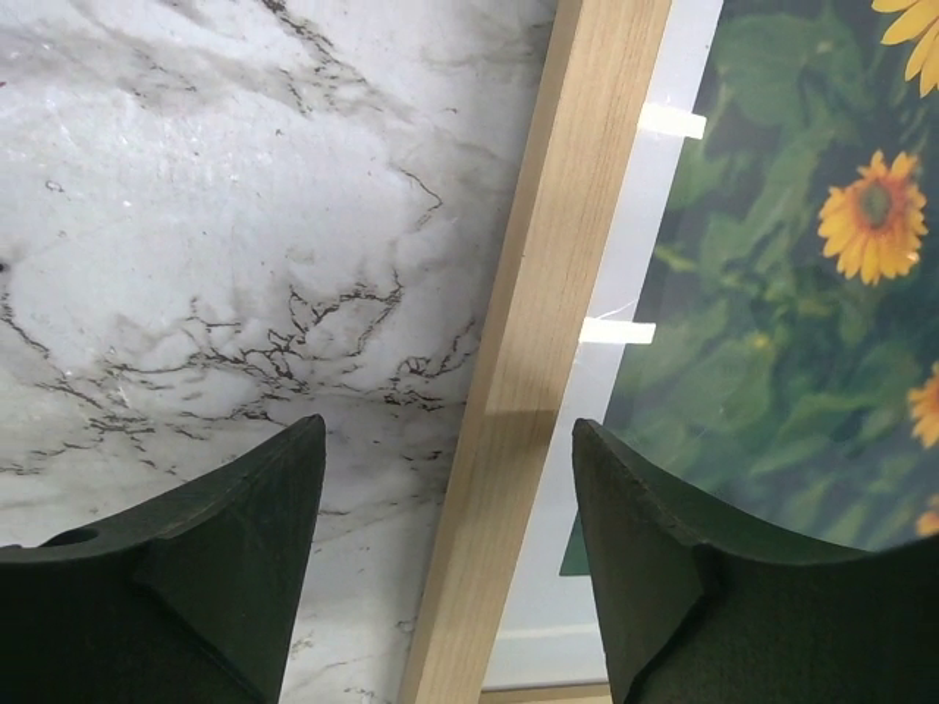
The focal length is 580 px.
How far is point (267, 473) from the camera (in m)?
0.107
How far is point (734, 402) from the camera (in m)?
0.191
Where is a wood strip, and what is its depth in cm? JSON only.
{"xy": [605, 40], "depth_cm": 12.9}
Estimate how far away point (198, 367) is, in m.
0.152
